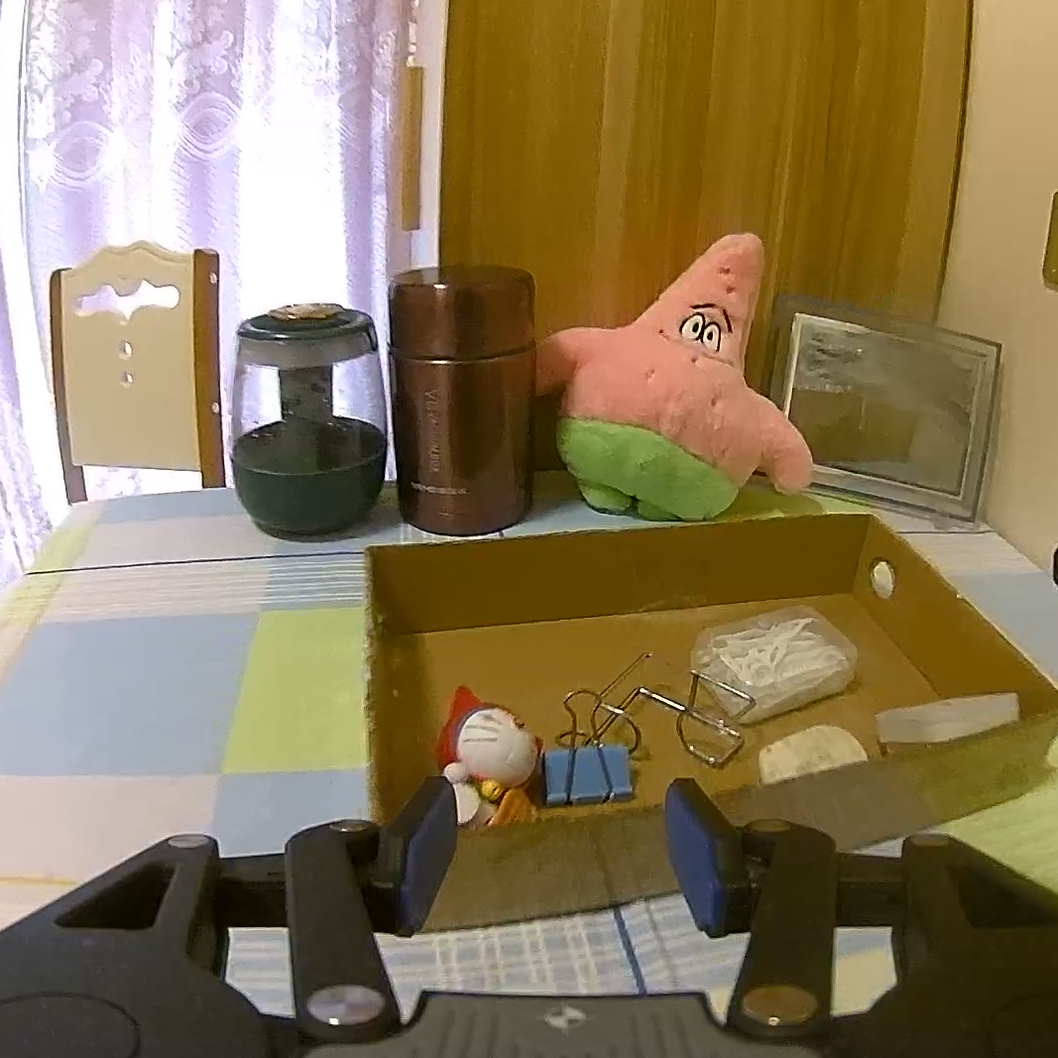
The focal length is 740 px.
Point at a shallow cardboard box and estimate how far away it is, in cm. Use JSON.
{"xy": [521, 621], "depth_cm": 45.6}
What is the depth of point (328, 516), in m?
0.528
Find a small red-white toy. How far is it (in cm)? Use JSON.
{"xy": [487, 755], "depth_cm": 31.1}
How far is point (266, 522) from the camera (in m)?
0.525
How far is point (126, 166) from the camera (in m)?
1.009
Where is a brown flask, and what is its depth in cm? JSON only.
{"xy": [460, 320], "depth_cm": 48.1}
